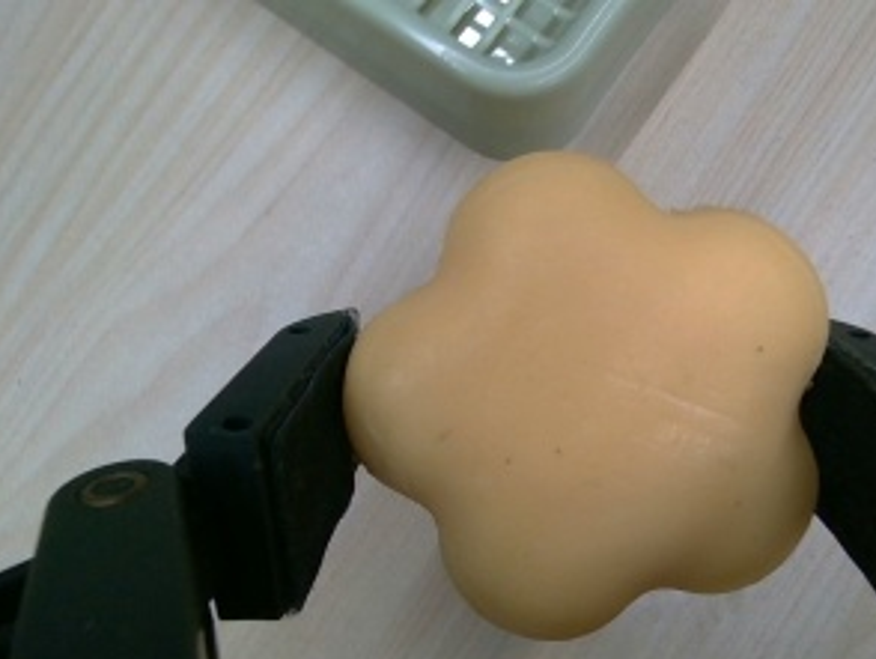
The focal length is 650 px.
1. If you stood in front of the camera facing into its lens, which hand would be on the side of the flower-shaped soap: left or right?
left
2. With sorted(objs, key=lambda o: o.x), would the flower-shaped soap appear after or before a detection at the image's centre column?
after
